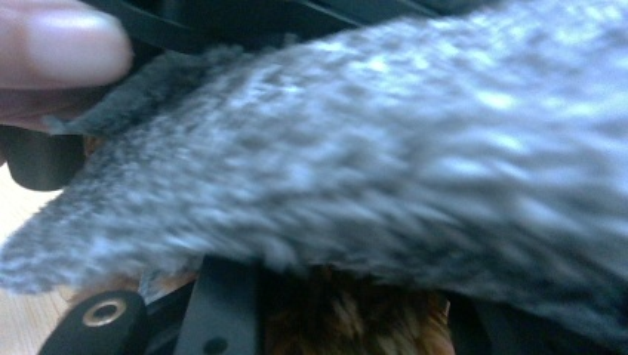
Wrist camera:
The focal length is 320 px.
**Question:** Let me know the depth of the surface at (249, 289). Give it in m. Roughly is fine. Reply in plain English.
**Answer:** From the viewpoint of this photo, the surface at (249, 289) is 0.06 m away.

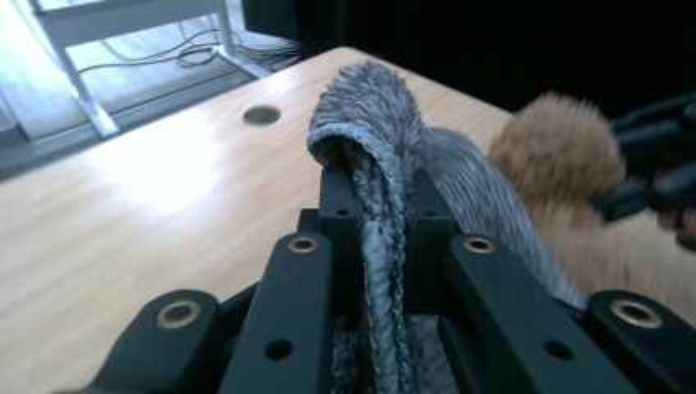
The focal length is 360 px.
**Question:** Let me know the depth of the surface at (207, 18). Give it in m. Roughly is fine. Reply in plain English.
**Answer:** From the viewpoint of this photo, the surface at (207, 18) is 2.22 m away.

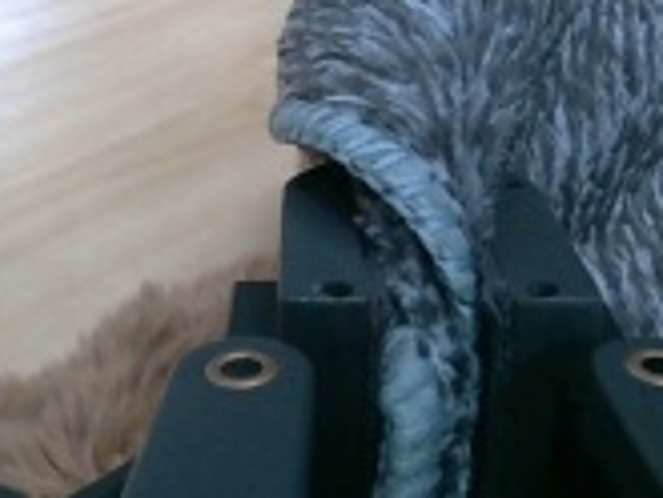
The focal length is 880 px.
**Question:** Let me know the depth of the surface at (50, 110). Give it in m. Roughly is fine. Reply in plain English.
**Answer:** From the viewpoint of this photo, the surface at (50, 110) is 0.26 m away.

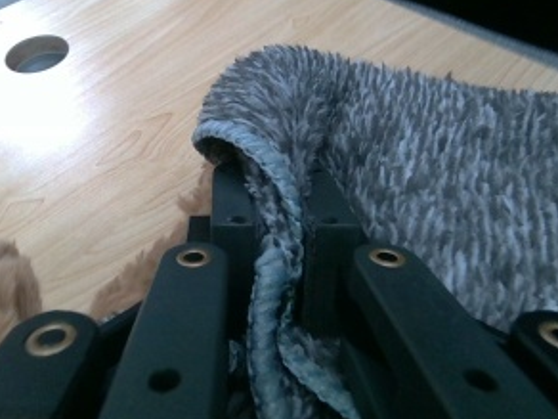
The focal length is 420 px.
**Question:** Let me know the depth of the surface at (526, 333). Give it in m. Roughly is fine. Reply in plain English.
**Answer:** From the viewpoint of this photo, the surface at (526, 333) is 0.07 m away.

